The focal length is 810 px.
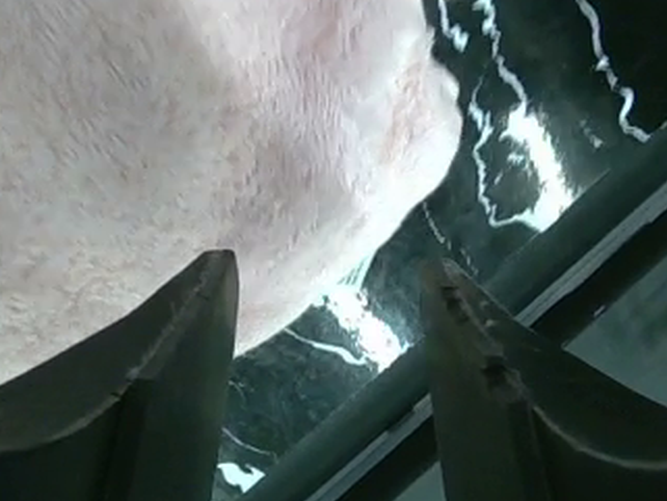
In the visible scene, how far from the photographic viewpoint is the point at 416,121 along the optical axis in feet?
0.592

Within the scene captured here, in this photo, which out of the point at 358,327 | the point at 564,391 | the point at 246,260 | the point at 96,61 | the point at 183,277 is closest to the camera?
the point at 564,391

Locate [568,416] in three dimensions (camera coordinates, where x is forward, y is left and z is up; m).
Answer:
(0.078, -0.022, -0.016)

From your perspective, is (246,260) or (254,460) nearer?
(246,260)

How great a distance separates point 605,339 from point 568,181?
6.1 cm

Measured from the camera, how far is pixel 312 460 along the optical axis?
0.224 metres

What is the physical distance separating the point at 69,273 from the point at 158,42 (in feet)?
0.168

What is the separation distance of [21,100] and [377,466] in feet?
0.475

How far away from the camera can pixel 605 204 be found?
0.239 m

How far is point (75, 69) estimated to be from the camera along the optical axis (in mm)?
151

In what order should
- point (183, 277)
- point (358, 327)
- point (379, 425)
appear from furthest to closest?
point (379, 425) → point (358, 327) → point (183, 277)

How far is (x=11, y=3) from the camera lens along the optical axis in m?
0.141

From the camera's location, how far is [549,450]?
2.77 inches

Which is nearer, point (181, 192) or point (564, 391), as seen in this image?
point (564, 391)

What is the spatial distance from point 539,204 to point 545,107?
28mm

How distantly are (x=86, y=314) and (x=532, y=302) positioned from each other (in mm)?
132

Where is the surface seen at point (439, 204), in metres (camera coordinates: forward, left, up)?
(0.204, -0.027, 0.012)

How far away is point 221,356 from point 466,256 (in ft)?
0.299

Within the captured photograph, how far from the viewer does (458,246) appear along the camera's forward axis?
213 millimetres

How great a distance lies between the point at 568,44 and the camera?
0.201 m

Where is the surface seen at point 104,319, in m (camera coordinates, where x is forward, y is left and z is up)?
(0.177, 0.049, -0.014)

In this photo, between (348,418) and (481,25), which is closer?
(481,25)

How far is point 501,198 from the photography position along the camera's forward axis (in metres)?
0.213
